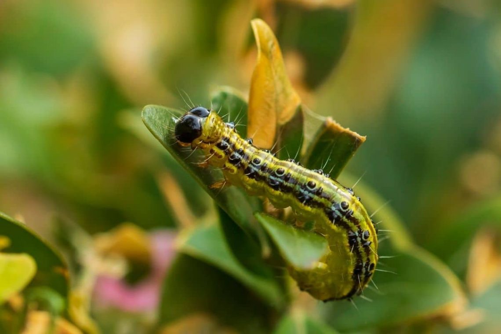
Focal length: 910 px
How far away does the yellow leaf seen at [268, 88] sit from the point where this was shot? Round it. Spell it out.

Eight centimetres.

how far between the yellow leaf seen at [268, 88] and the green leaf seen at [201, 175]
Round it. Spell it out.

One centimetre.

